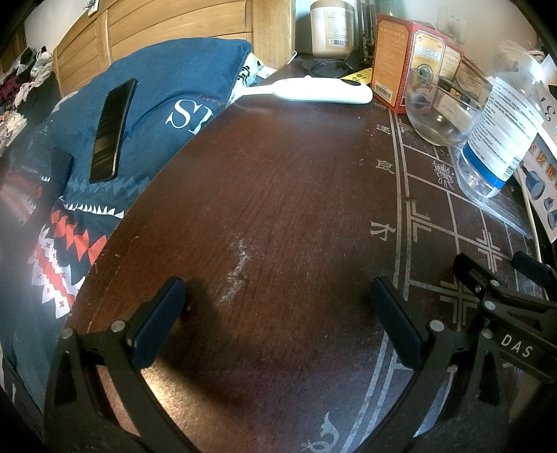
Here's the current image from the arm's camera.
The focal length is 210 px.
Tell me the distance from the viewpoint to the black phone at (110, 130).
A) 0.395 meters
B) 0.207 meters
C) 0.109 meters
B
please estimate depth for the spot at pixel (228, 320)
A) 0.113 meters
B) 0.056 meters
A
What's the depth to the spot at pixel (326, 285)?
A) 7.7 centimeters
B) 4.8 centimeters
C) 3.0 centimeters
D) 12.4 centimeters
D
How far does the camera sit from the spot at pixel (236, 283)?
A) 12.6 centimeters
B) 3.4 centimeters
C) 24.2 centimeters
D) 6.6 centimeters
A
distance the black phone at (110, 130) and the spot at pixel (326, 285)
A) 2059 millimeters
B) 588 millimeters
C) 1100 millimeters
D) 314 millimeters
D
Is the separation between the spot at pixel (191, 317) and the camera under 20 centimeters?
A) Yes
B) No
A
